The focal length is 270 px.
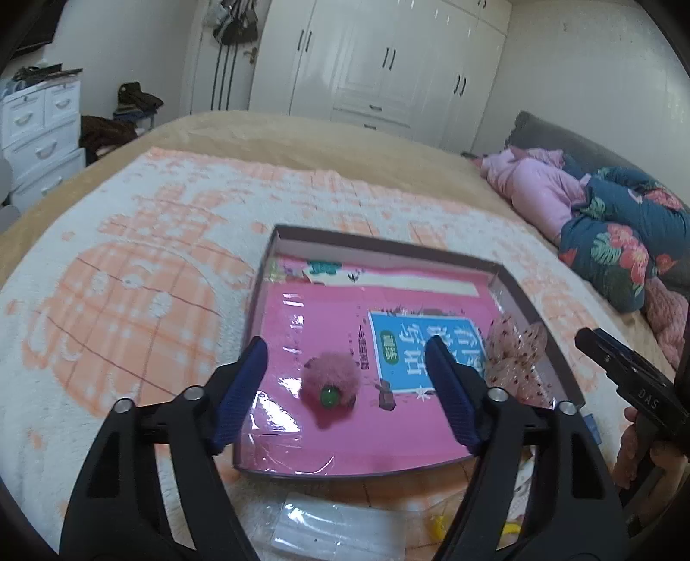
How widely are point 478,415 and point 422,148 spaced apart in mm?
1538

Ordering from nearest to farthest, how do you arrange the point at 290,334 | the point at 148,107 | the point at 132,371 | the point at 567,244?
the point at 132,371
the point at 290,334
the point at 567,244
the point at 148,107

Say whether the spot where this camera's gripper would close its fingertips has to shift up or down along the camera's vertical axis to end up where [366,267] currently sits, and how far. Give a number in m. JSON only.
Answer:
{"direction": "up", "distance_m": 0.043}

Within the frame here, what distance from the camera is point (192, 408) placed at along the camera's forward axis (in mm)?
61

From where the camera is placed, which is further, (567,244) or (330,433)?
(567,244)

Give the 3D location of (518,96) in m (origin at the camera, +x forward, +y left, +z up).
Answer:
(1.674, -1.641, 1.689)

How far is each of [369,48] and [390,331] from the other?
2616mm

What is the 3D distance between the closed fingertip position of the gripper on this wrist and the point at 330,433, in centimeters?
7.1

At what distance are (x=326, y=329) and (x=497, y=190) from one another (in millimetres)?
1100

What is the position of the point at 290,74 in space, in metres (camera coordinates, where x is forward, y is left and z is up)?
(1.860, 0.493, 1.804)

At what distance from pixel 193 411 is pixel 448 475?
0.171m

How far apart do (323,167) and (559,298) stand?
56.0 cm

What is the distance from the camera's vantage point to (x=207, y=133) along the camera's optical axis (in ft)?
2.202

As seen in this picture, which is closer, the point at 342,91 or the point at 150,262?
the point at 150,262

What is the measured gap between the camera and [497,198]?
874 mm

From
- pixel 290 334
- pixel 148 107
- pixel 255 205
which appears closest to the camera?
pixel 290 334

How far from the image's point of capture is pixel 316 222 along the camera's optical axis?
0.353 metres

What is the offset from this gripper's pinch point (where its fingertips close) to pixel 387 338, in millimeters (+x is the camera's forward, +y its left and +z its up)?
(92, -37, -19)

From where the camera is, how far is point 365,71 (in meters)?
1.912

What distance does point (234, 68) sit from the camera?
202.3 centimetres

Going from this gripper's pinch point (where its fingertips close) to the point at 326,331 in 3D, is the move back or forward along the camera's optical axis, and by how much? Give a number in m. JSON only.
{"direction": "forward", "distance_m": 0.086}

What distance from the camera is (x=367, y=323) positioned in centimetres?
23.4

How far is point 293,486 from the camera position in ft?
0.379

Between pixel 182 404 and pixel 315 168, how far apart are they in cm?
54.5

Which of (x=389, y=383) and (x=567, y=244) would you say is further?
(x=567, y=244)

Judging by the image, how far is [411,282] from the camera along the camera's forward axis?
298 millimetres

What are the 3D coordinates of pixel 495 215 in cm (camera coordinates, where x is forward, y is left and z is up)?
(64.5, -42.0, 16.5)
